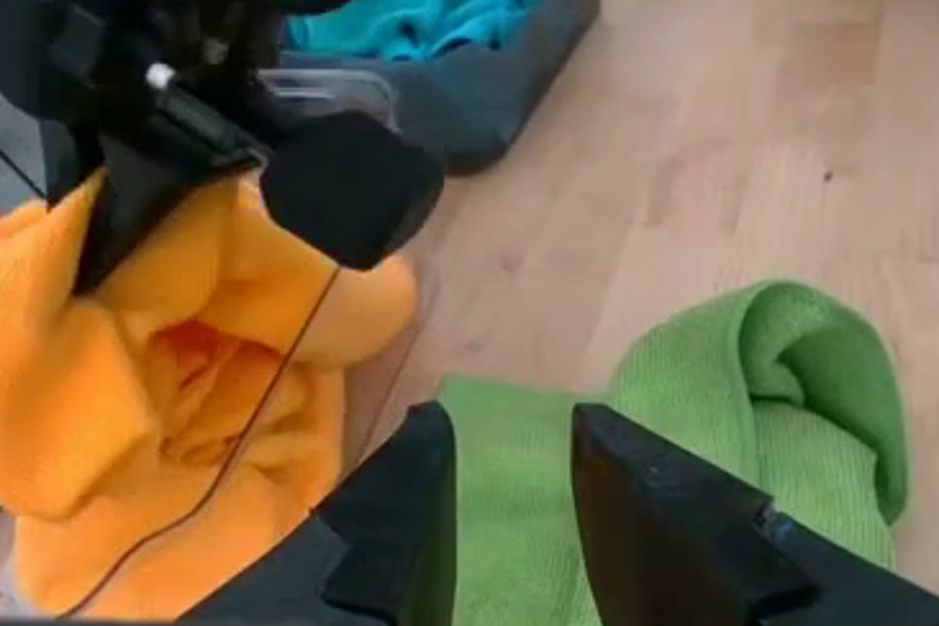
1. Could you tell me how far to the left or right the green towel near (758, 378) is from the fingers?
0.096 m right
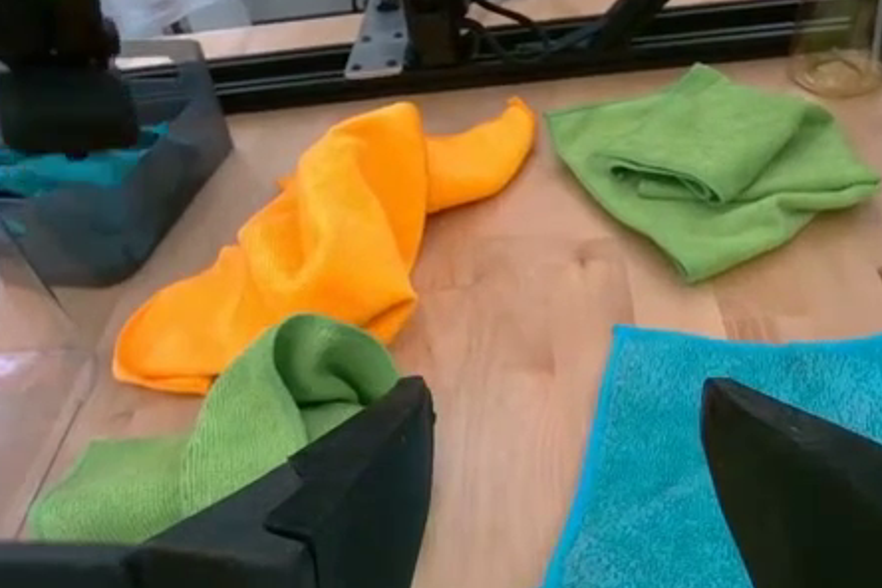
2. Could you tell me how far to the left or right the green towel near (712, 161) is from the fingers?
0.116 m right
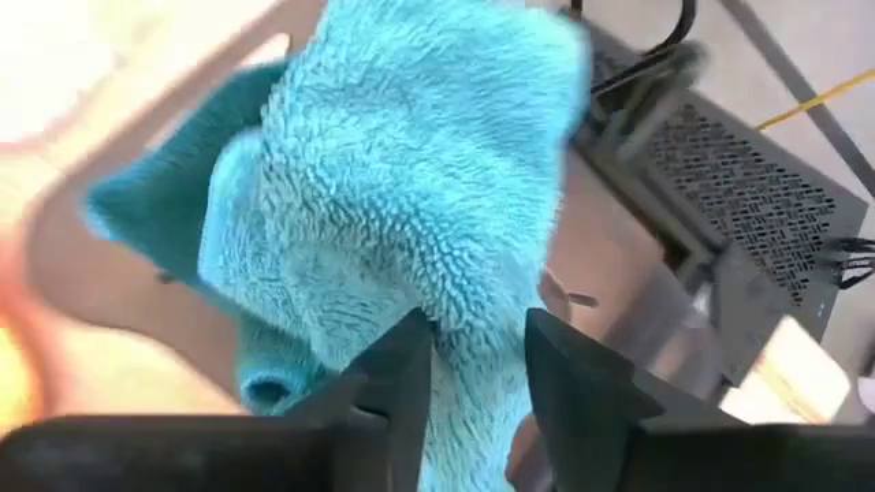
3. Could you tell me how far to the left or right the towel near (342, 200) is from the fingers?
0.035 m left
